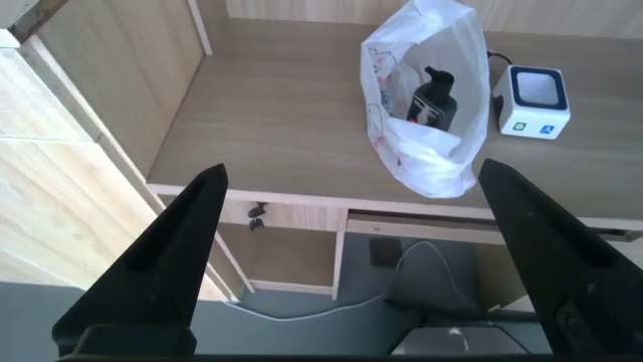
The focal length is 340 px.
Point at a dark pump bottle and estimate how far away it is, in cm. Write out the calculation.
Position in the image: (434, 106)
Opposite edges: (415, 92), (456, 105)
Apparent span = sqrt((456 - 415)^2 + (105 - 92)^2) = 43 px
True span ≈ 6.2 cm
Distance = focal length * true span / apparent span = 340 * 6.2 / 43 = 49.0 cm
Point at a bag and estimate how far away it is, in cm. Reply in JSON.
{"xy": [429, 35], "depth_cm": 63.5}
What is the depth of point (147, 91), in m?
0.517
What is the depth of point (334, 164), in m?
0.549
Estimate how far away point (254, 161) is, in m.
0.553
